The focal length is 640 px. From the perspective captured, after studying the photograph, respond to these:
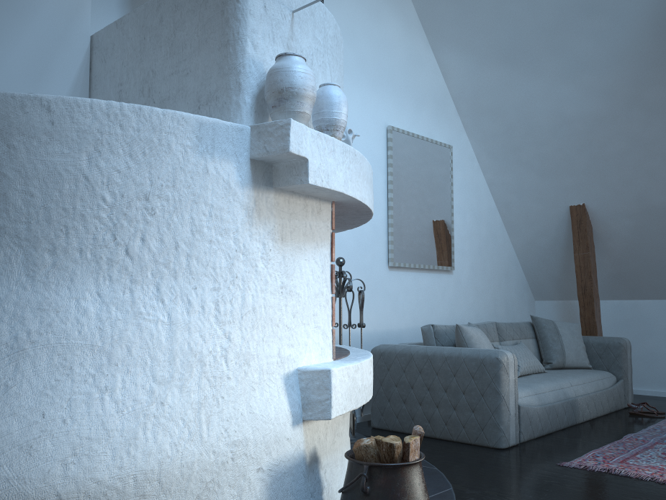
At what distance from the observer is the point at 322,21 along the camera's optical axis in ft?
9.75

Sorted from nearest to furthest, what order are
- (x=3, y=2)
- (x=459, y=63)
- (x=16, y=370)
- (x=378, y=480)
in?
(x=16, y=370), (x=378, y=480), (x=3, y=2), (x=459, y=63)

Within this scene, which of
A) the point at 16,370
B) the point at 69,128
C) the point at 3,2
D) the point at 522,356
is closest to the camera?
the point at 16,370

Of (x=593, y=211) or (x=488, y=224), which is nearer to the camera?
(x=593, y=211)

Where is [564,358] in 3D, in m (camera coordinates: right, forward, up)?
(2.01, 5.53, -0.94)

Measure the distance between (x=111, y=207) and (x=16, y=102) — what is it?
1.44ft

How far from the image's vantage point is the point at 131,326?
2.07 metres

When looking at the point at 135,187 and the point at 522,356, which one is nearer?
the point at 135,187

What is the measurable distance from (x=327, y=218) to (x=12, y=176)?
1287mm

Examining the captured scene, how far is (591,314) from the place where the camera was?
6195 mm

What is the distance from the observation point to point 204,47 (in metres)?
2.63

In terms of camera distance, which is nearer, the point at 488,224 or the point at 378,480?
the point at 378,480

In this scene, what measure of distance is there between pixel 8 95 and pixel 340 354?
5.98 feet

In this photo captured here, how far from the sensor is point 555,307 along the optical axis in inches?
279

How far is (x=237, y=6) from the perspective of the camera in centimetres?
253

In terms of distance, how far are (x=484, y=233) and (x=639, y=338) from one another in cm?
188

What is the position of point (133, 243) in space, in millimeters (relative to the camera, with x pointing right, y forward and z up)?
(-671, 2143, 21)

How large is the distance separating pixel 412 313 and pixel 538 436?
1.56 meters

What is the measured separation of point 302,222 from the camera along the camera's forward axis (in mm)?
2678

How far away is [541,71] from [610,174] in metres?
1.14

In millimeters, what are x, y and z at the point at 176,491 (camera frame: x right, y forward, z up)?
(-493, 1993, -759)

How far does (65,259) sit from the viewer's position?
2050 mm

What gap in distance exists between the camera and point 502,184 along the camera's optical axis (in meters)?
6.50
